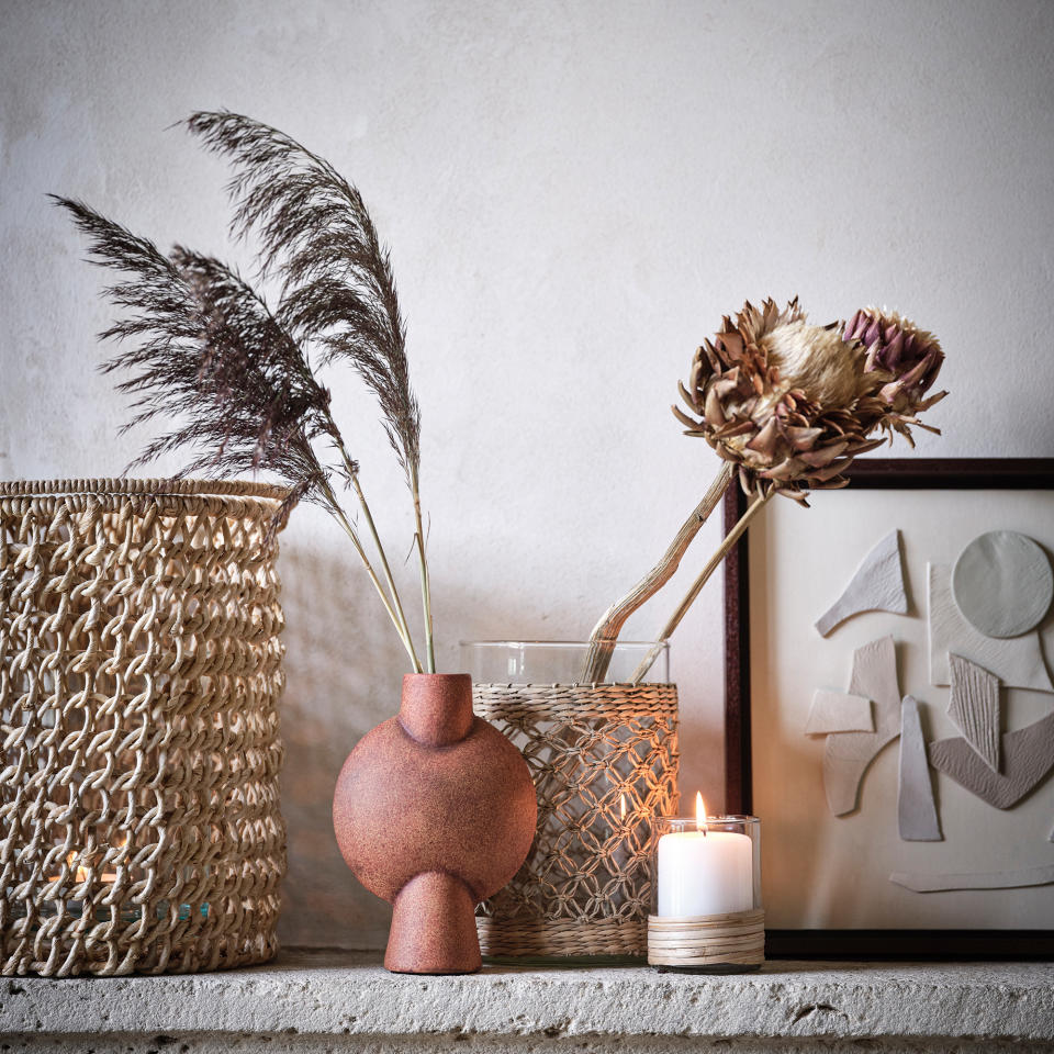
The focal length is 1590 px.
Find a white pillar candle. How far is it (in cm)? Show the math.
Location: (705, 873)
Endpoints: (657, 878), (753, 867)
Size in pixels = sqrt((753 - 657)^2 + (878 - 867)^2) = 97 px
True size: about 6.6 cm
Depth = focal length * true size / size in pixels = 1590 * 6.6 / 97 = 108.2 cm
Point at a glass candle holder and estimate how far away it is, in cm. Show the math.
Location: (706, 895)
Endpoints: (706, 817), (707, 972)
Size in pixels = sqrt((707 - 706)^2 + (972 - 817)^2) = 155 px
True size: about 10.4 cm
Depth = focal length * true size / size in pixels = 1590 * 10.4 / 155 = 106.7 cm
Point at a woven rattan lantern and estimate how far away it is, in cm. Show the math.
Location: (579, 804)
Endpoints: (576, 646), (583, 957)
Size in pixels = sqrt((583 - 576)^2 + (957 - 646)^2) = 311 px
True size: about 21.8 cm
Depth = focal length * true size / size in pixels = 1590 * 21.8 / 311 = 111.5 cm
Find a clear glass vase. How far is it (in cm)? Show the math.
Location: (562, 662)
Endpoints: (461, 660), (668, 662)
Size in pixels = sqrt((668 - 461)^2 + (662 - 660)^2) = 207 px
True size: about 14.8 cm
Depth = focal length * true size / size in pixels = 1590 * 14.8 / 207 = 113.7 cm
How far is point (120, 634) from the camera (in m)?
1.061
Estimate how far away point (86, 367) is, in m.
1.304
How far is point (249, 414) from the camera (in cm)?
107.6
